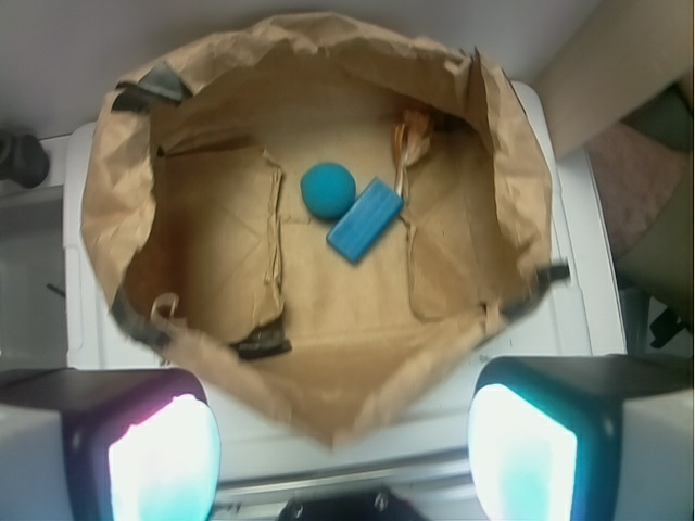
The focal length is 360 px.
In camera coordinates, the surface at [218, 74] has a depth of 198mm.
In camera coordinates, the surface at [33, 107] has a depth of 266mm.
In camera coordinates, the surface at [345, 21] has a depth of 210mm.
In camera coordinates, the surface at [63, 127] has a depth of 296mm.
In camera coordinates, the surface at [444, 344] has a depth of 160mm.
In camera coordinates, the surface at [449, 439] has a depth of 264mm.
